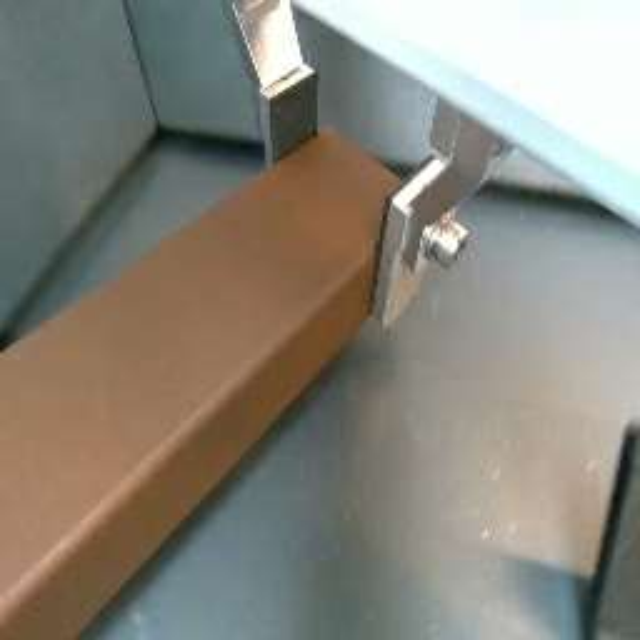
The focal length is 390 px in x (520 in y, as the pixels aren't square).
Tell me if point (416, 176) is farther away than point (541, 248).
no
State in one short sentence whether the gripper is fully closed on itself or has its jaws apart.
The gripper's jaws are apart, with a brown block between them.
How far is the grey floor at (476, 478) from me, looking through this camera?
12.7cm
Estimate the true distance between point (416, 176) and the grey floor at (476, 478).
7.5cm
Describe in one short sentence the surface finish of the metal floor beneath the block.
The metal floor is smooth and slightly shiny, with small bright scratches or specks.
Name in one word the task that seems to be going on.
Grasping
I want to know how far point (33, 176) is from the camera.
16.9cm
